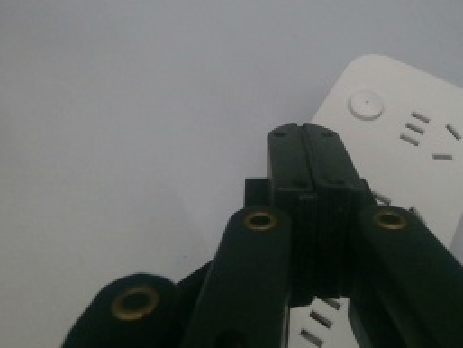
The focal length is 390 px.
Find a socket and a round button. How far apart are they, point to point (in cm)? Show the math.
Socket: pixel (413, 125), depth ~ 16.5 cm
Round button: pixel (364, 101), depth ~ 16.9 cm
Gap in the image plane ~ 2.2 cm
Depth gap = 16.9 - 16.5 = 0.4 cm
Total distance = sqrt(gap in the image plane**2 + depth gap**2) = sqrt(2.2**2 + 0.4**2) = 2.2 cm
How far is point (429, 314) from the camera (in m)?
0.050
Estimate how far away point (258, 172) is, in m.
0.189
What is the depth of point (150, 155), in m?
0.193
